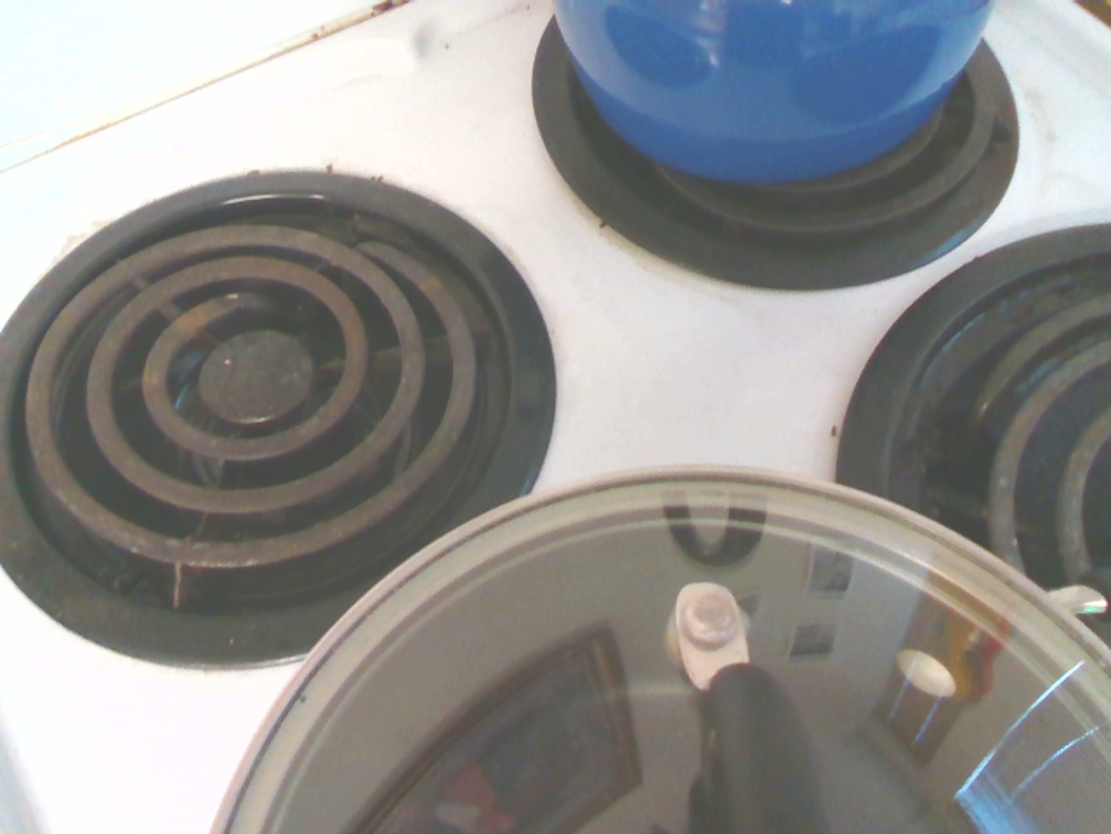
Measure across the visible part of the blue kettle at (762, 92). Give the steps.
Real size ~ 12.1 cm
Edge pixels: (587, 92), (948, 92)
Apparent size = 948 - 587 = 361 px
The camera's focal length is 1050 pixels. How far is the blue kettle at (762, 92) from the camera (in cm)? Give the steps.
Depth = focal length * real size / apparent size = 1050 * 12.1 / 361 = 35.2 cm
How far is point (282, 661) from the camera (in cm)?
29.4
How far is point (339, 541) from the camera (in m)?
0.302
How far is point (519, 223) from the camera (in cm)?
37.6
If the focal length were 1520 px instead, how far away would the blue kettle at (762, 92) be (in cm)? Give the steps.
Depth = focal length * real size / apparent size = 1520 * 12.1 / 361 = 50.9 cm
